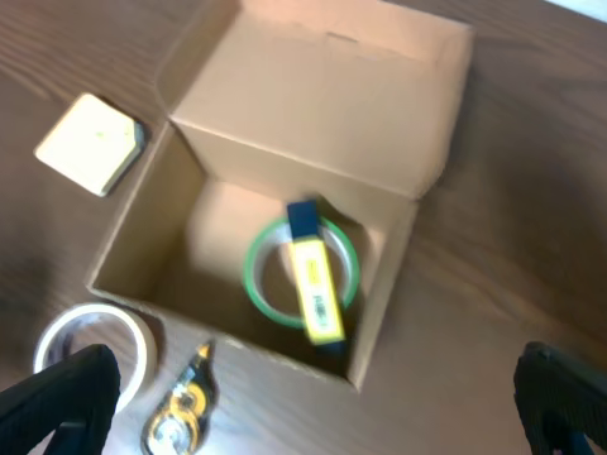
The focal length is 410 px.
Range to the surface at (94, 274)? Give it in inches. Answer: 10.9 in
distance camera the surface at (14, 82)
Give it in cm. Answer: 43.3 cm
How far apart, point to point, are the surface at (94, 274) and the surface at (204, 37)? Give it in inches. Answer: 7.6 in
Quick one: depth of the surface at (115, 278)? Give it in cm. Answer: 30.2 cm
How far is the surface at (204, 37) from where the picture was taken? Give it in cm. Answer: 31.7 cm
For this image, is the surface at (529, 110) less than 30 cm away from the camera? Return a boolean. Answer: False
